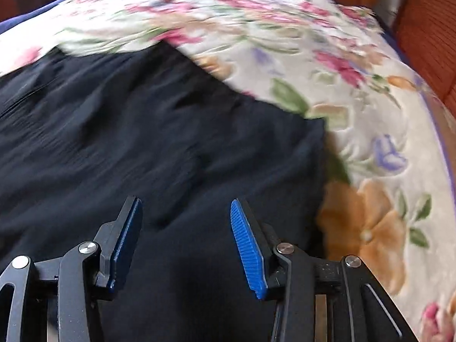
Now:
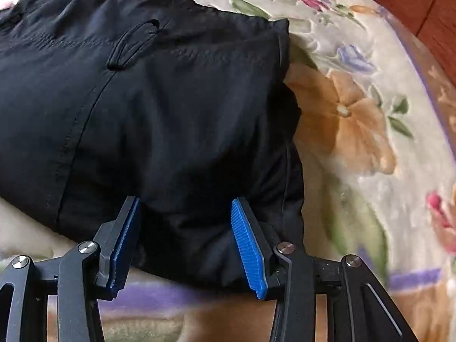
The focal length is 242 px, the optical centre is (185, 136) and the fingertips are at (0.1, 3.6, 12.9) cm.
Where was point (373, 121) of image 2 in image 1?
[393, 240]
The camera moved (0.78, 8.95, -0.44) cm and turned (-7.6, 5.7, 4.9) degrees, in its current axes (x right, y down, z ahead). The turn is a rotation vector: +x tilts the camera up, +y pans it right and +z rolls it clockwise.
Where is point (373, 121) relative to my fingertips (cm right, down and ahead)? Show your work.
In image 1: (393, 240)
Lens distortion: too large to triangulate
Depth by eye ≈ 20.8 cm
Right of the camera ≈ 20.9 cm
Down from the camera ≈ -1.6 cm
From the fingertips = (right, down, depth) − fingertips = (20.9, -1.6, 20.8) − (0.1, 3.6, 12.9) = (20.8, -5.2, 7.9) cm
Between the fingers? no
